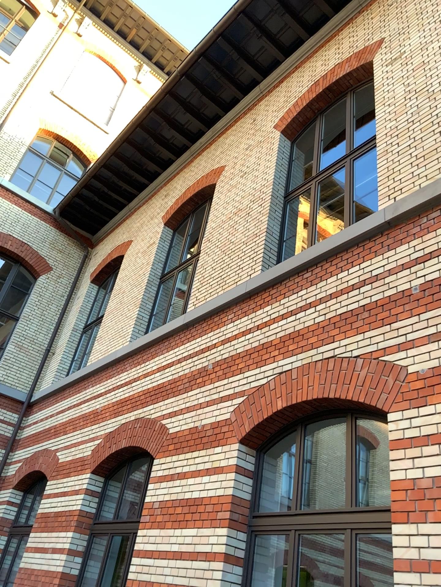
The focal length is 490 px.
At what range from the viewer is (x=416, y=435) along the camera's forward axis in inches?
134

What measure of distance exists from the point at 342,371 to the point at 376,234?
1458 mm

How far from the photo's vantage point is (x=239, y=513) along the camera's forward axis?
4.52m

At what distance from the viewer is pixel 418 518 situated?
123 inches

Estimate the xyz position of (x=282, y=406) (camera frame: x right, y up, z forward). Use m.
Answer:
(0.60, -1.13, 4.66)

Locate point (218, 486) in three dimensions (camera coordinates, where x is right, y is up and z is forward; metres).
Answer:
(-0.01, -1.97, 4.83)

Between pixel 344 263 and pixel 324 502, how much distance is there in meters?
2.25

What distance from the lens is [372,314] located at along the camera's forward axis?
436 cm

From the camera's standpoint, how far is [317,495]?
4.30 meters

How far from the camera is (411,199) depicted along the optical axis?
4473mm

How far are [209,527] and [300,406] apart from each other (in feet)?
5.08

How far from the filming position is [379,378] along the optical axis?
395cm

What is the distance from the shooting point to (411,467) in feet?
11.0

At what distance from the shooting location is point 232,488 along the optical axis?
15.2 ft

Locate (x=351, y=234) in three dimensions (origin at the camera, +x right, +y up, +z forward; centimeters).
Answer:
(134, 54, 495)
